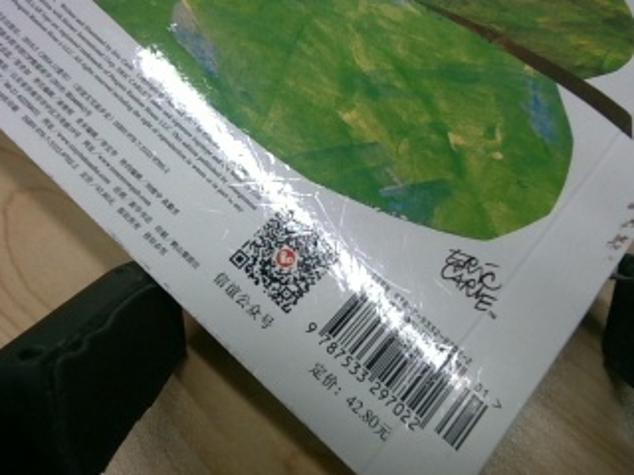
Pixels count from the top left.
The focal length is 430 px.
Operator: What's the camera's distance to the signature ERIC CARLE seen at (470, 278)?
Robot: 7.8 centimeters
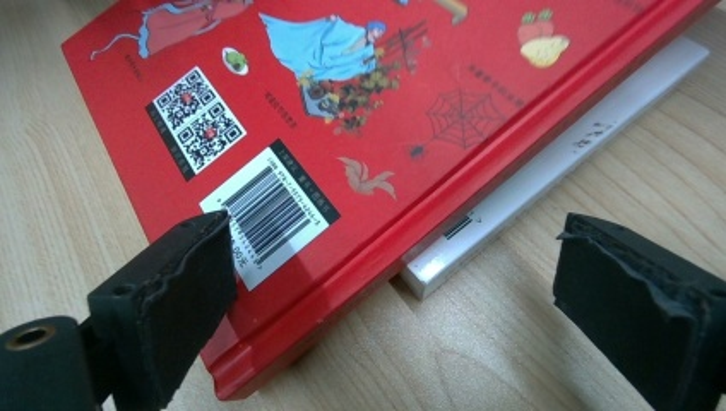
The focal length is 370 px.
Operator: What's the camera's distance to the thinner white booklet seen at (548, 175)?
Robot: 11.2 centimeters
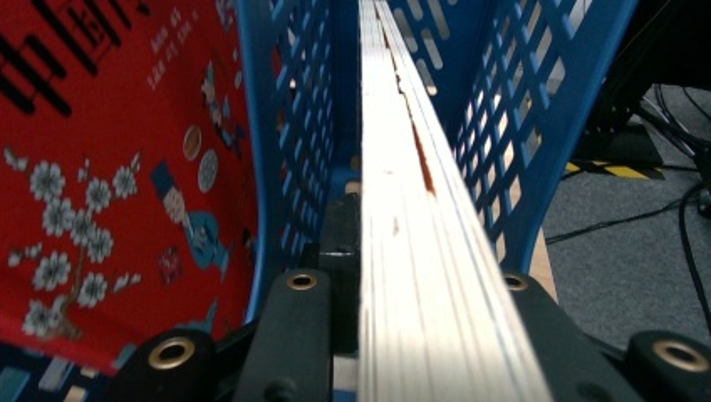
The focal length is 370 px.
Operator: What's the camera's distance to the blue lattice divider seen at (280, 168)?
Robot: 12.2 centimeters
